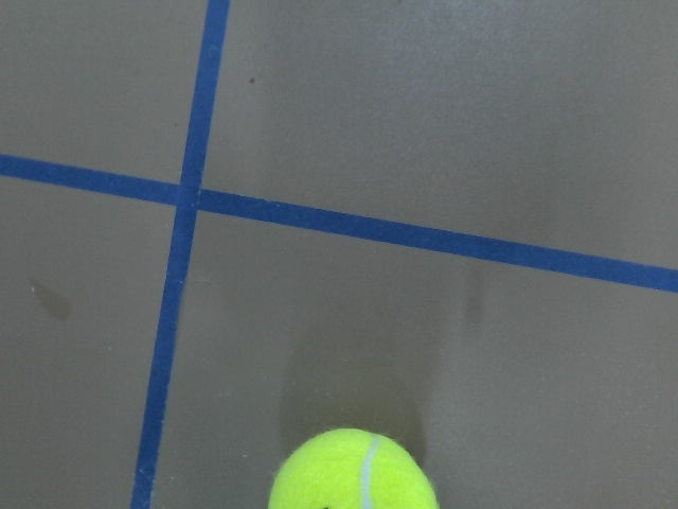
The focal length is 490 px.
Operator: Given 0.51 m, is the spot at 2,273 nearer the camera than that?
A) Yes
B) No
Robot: A) Yes
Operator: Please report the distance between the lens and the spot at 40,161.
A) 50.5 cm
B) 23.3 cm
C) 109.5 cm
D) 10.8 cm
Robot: B) 23.3 cm
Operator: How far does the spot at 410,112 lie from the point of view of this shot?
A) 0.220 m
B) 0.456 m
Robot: A) 0.220 m
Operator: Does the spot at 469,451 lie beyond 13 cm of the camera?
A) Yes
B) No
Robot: A) Yes
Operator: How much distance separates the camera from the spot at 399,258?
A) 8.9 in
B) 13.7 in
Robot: A) 8.9 in
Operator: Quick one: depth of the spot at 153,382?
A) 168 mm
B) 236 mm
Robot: B) 236 mm
